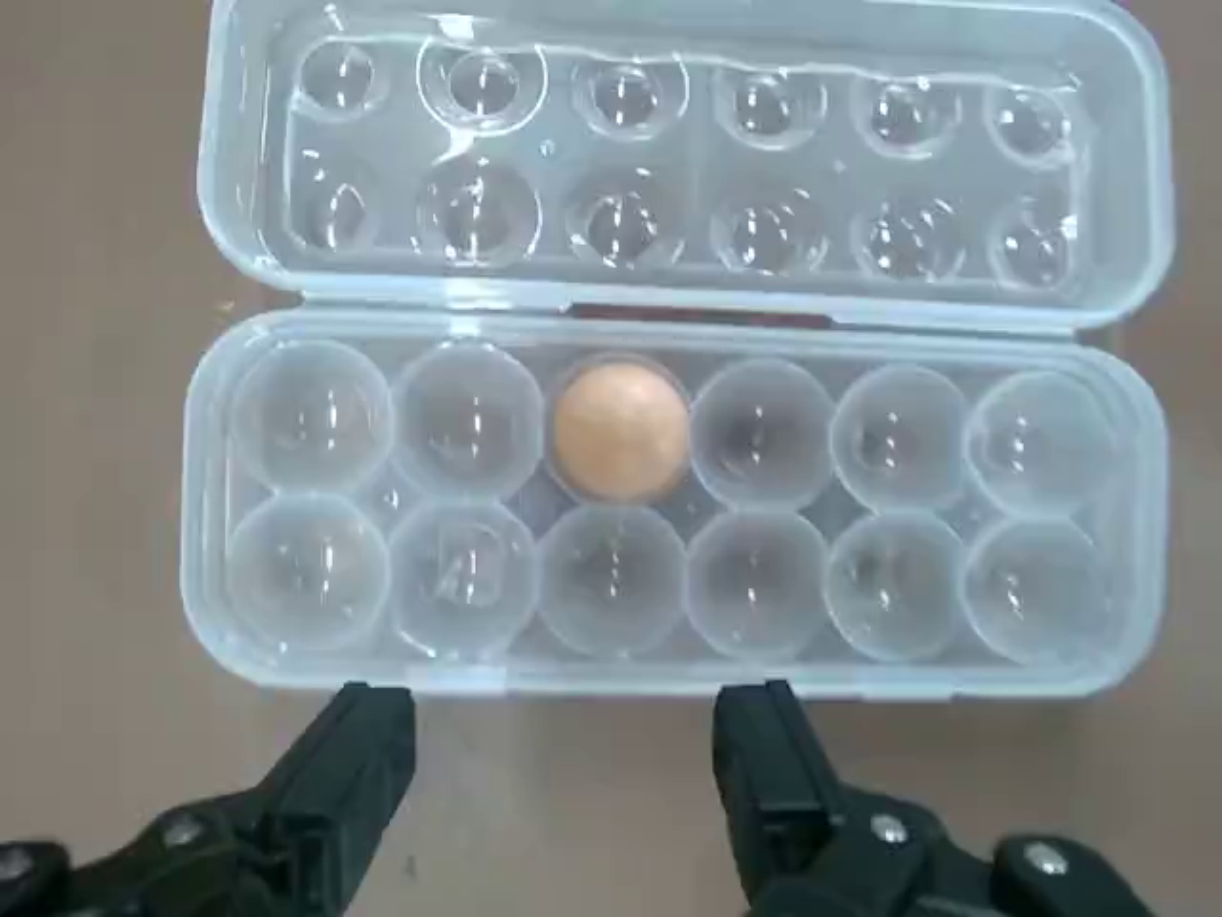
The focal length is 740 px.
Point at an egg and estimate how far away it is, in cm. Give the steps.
Position in the image: (621, 415)
Endpoints: (620, 362), (620, 501)
Apparent size = 501 - 362 = 139 px
Physical size: about 4.3 cm
Distance = focal length * physical size / apparent size = 740 * 4.3 / 139 = 22.9 cm
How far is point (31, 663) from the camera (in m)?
0.245
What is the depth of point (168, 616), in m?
0.248
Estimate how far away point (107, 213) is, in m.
0.240
